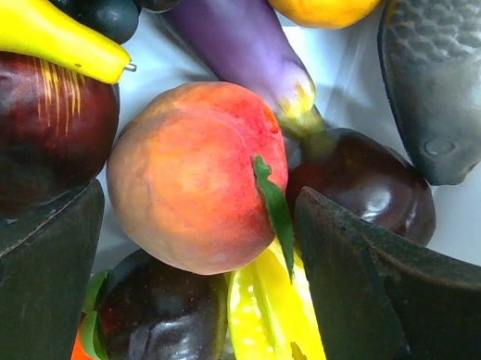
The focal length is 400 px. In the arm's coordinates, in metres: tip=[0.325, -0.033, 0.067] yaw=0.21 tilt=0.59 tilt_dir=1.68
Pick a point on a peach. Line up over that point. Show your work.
Peach: at (183, 192)
Where the gripper would land: (197, 192)
Offset right in the picture: about -0.006 m
Offset up in the picture: about 0.007 m
Picture right, in the arm's axes = (cos(yaw), sin(yaw)) = (cos(0.21), sin(0.21)) = (0.978, 0.208)
Picture up, in the arm's axes = (-sin(yaw), cos(yaw)) = (-0.208, 0.978)
Move = offset right * picture right + offset up * picture up = -0.006 * (0.978, 0.208) + 0.007 * (-0.208, 0.978) = (-0.007, 0.006) m
Target = tip + move = (0.325, -0.033) + (-0.007, 0.006) = (0.318, -0.027) m
Distance to move = sqrt((-0.007)^2 + 0.006^2) = 0.009 m
Lined up to begin with (within 0.02 m)? 0.009 < 0.02, so yes
